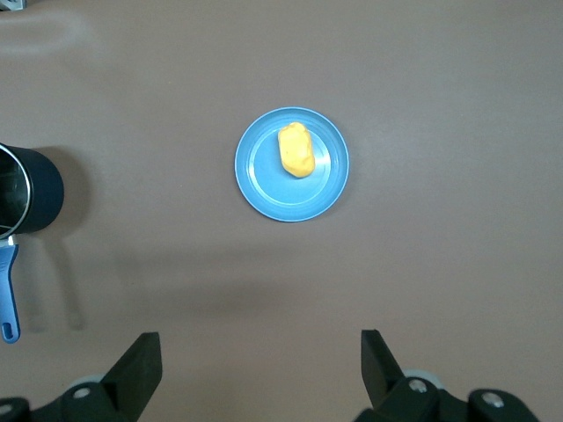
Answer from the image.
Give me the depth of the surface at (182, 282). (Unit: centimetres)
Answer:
Roughly 64.2 centimetres
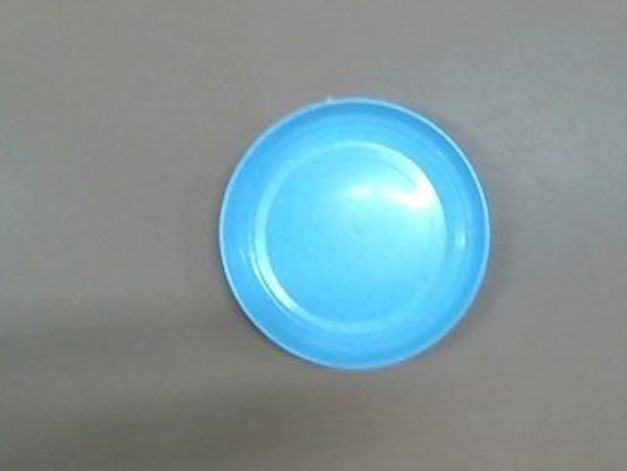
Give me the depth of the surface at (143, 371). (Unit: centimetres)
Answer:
Roughly 56.8 centimetres
